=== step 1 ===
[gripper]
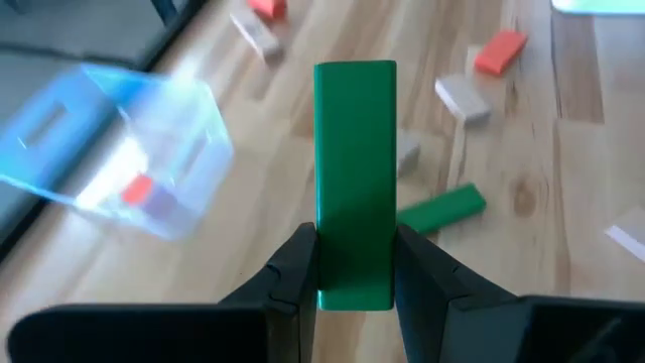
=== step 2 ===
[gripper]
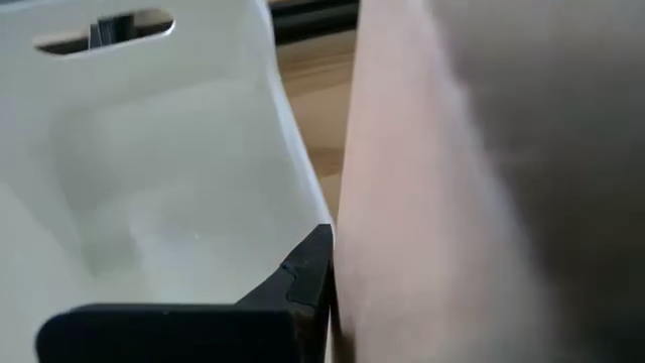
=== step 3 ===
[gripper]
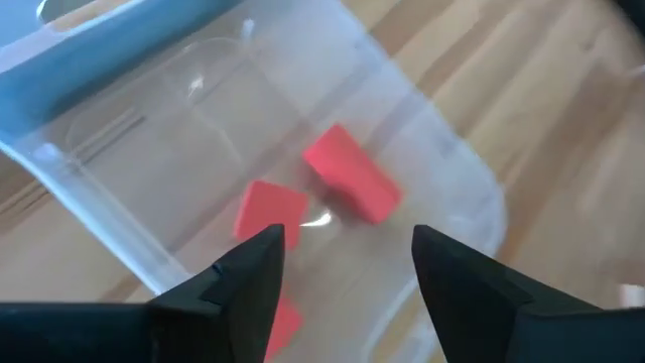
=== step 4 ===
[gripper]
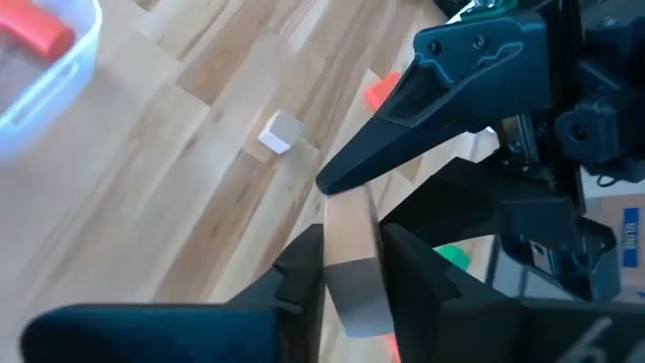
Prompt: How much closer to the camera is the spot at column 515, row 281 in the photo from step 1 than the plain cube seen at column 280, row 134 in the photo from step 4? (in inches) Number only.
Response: 2.5

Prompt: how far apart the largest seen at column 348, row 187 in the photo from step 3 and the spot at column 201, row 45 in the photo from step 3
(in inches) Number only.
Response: 5.0

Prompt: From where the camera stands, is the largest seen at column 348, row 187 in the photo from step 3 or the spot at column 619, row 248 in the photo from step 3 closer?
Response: largest seen at column 348, row 187 in the photo from step 3

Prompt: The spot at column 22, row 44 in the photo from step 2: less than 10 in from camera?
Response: yes

